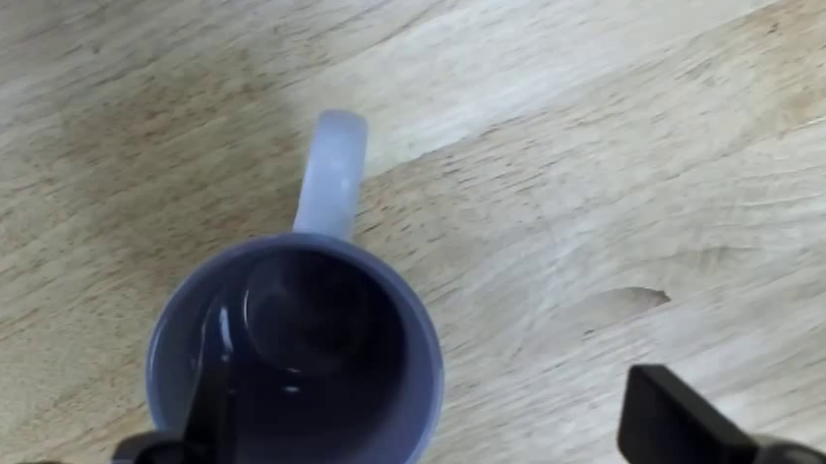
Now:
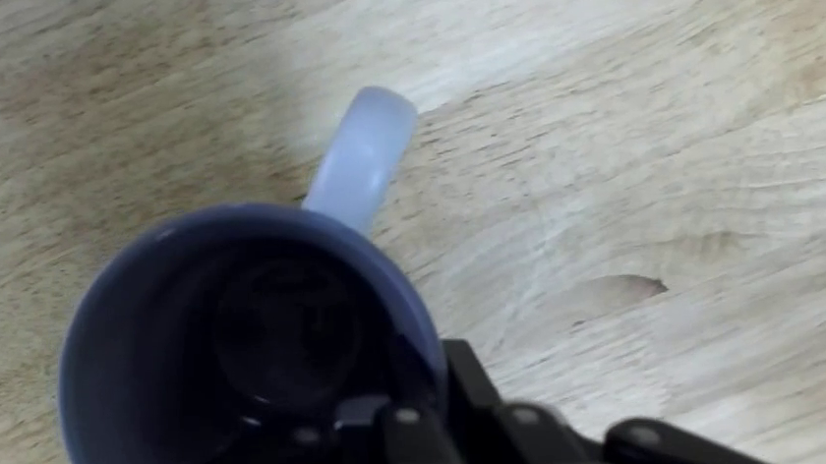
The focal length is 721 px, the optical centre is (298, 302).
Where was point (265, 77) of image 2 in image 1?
[301, 118]
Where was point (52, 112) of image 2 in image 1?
[112, 154]
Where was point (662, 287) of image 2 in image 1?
[665, 298]
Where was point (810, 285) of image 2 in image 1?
[802, 293]
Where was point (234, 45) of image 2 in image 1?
[273, 90]
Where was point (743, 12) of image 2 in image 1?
[736, 47]
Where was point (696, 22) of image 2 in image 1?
[693, 57]
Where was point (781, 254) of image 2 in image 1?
[774, 265]
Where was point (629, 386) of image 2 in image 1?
hidden
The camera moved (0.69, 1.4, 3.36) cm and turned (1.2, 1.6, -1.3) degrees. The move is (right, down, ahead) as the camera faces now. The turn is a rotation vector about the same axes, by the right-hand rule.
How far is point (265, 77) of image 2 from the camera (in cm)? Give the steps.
Match in image 1: (301, 118)
Lens distortion: small
Without the rotation = (301, 118) rotated by (-1.2, -1.6, 1.3) degrees = (285, 134)
Parallax in y = 134 − 77 = 57 px
Pixels from centre = 134 − 302 = -168 px
Depth = (focal length × move down − pixels from centre × move ahead) ÷ parallax = (721 × 1.4 − (-168) × 3.36) ÷ 57 = (1009.4 − (-564.48)) ÷ 57 = 1573.88 ÷ 57 = 27.6 cm
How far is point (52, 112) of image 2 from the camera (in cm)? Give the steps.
Match in image 1: (112, 154)
Lens distortion: small
Without the rotation = (112, 154) rotated by (-1.2, -1.6, 1.3) degrees = (94, 164)
Parallax in y = 164 − 112 = 52 px
Pixels from centre = 164 − 302 = -138 px
Depth = (focal length × move down − pixels from centre × move ahead) ÷ parallax = (721 × 1.4 − (-138) × 3.36) ÷ 52 = (1009.4 − (-463.68)) ÷ 52 = 1473.08 ÷ 52 = 28.3 cm
